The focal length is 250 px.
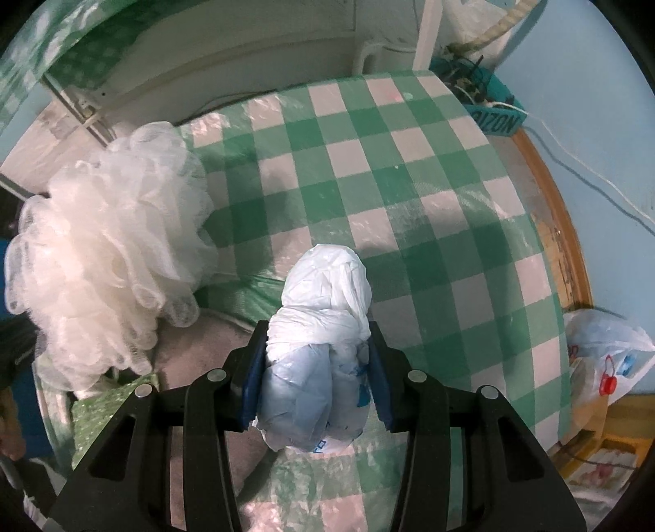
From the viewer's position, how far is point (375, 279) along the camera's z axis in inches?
6.79

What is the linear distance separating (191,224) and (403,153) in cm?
17.2

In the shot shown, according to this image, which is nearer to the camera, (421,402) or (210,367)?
(421,402)

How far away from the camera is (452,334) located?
15.4cm

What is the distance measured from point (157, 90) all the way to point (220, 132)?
64.0 centimetres

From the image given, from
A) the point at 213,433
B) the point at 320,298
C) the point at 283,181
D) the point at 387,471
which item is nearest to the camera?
the point at 213,433

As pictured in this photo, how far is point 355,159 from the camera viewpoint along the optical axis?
0.195 m

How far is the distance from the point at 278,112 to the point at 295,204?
3.85 inches

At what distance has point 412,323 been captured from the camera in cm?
16.1

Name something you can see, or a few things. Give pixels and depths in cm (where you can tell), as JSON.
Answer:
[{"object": "teal basket", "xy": [487, 111], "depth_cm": 51.9}, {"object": "mesh sponge", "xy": [111, 262]}, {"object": "checked cover", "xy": [409, 197], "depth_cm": 18.3}]

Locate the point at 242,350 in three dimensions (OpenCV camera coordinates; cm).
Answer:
(-3.0, 3.3, 9.3)

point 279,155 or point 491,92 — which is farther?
point 491,92

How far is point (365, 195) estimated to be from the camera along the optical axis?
0.617 ft

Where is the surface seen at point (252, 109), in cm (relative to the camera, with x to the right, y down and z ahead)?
(-6.1, -14.8, 20.1)

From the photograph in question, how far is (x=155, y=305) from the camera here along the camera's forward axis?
0.114m

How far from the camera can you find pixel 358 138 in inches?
7.82

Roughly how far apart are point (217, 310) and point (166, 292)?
0.191 ft

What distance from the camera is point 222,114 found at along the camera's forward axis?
20.0cm
